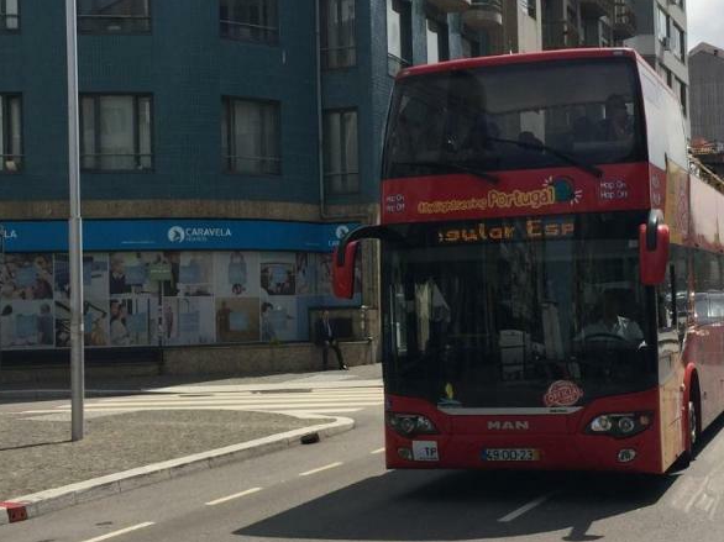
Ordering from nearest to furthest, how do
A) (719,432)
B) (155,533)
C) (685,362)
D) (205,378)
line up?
(155,533), (685,362), (719,432), (205,378)

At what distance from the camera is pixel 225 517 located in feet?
35.4

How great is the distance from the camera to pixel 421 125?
1102cm

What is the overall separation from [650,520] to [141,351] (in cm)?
2461

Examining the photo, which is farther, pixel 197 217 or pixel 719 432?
pixel 197 217

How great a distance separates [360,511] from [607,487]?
2428mm

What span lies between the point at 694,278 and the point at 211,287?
21.5 meters

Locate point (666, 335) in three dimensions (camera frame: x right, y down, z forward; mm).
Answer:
(2626, 554, 10974)

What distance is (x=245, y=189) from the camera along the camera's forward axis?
34.6m

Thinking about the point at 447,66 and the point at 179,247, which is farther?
the point at 179,247

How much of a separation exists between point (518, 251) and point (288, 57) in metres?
26.1

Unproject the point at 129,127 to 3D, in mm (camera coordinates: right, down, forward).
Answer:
(-6138, -3779, 33781)

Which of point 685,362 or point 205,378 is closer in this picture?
point 685,362

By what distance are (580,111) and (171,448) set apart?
7222 millimetres

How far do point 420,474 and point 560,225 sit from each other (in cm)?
369

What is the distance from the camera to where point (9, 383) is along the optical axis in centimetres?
3168

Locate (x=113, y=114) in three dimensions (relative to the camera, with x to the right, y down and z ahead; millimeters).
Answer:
(-6549, -4129, 33725)

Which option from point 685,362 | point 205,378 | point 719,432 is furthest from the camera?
point 205,378

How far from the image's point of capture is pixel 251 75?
115ft

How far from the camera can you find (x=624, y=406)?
1033 centimetres

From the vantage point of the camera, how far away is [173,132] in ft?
110

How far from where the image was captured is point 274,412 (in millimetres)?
20809

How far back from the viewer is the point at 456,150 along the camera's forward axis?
10.9m
